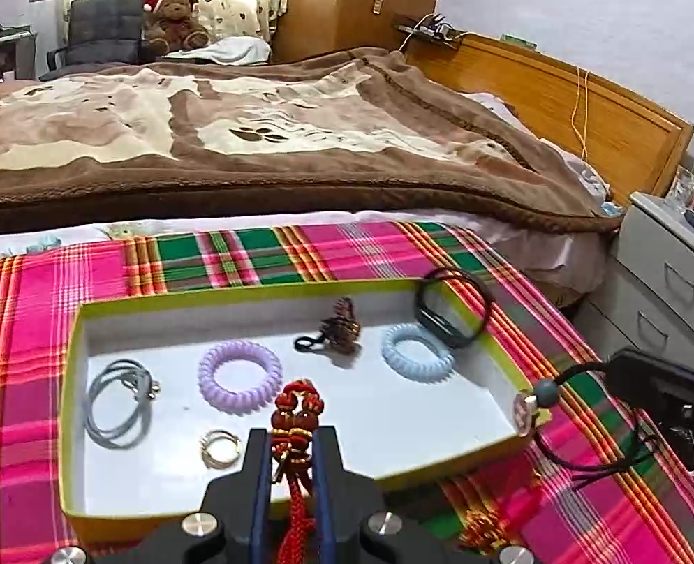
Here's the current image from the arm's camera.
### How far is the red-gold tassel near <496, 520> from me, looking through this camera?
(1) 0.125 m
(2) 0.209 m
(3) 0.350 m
2

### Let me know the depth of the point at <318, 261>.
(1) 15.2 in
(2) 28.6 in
1

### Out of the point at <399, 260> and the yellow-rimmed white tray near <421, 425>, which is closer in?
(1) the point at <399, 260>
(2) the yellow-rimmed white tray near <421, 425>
2

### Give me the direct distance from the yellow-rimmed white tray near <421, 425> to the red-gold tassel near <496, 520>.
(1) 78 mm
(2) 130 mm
1

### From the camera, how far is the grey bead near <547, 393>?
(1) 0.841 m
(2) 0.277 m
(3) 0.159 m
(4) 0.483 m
3

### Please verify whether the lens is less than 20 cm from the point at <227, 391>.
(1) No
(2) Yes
1

